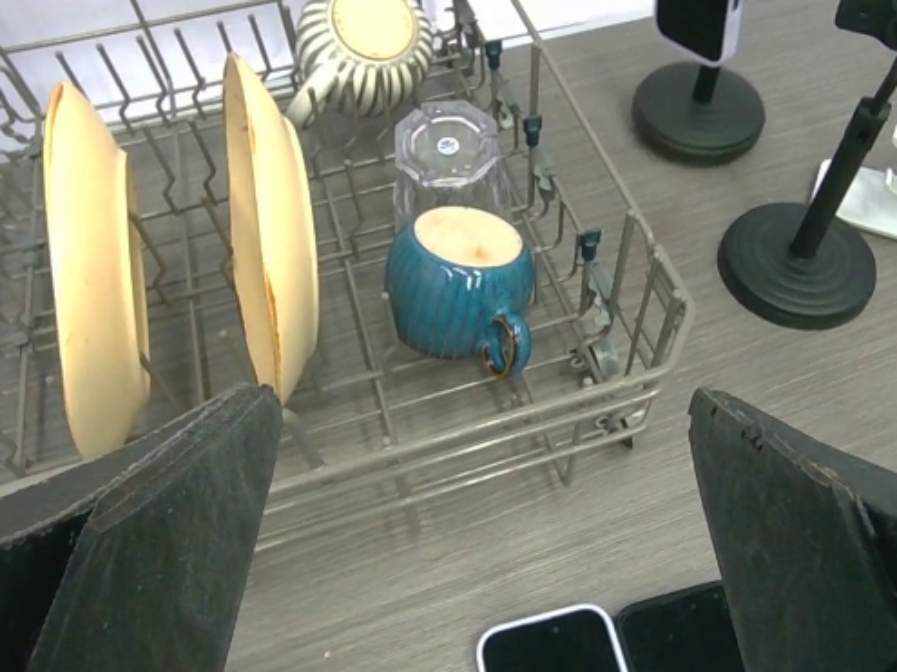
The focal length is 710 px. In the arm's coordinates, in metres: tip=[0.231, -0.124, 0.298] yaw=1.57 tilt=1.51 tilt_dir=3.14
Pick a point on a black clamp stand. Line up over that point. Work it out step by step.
Black clamp stand: pixel (798, 267)
Going straight down, the gripper lands at: (505, 662)
Offset right in the image ≈ 0.214 m
Offset up in the image ≈ 0.253 m
Image right, in the arm's axes = (cos(yaw), sin(yaw)) = (cos(1.57), sin(1.57)) = (0.001, 1.000)
Image up, in the arm's axes = (-sin(yaw), cos(yaw)) = (-1.000, 0.001)
Move = offset right × image right + offset up × image up = 0.214 × (0.001, 1.000) + 0.253 × (-1.000, 0.001) = (-0.253, 0.214) m
Target = tip + move = (0.231, -0.124) + (-0.253, 0.214) = (-0.022, 0.090) m
Length of the move = √((-0.253)² + 0.214²) = 0.331 m
Lined up before the move (within 0.02 m)? 0.331 ≥ 0.02, so no
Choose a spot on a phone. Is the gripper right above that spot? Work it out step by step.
Phone: pixel (553, 669)
Going straight down, the gripper lands at: (505, 662)
Offset right in the image ≈ 0.025 m
Offset up in the image ≈ -0.004 m
Image right, in the arm's axes = (cos(yaw), sin(yaw)) = (cos(1.57), sin(1.57)) = (0.001, 1.000)
Image up, in the arm's axes = (-sin(yaw), cos(yaw)) = (-1.000, 0.001)
Move = offset right × image right + offset up × image up = 0.025 × (0.001, 1.000) + (-0.004) × (-1.000, 0.001) = (0.004, 0.025) m
Target = tip + move = (0.231, -0.124) + (0.004, 0.025) = (0.235, -0.099) m
Length of the move = √(0.004² + 0.025²) = 0.025 m
Lined up (within 0.02 m)? 0.025 ≥ 0.02, so no
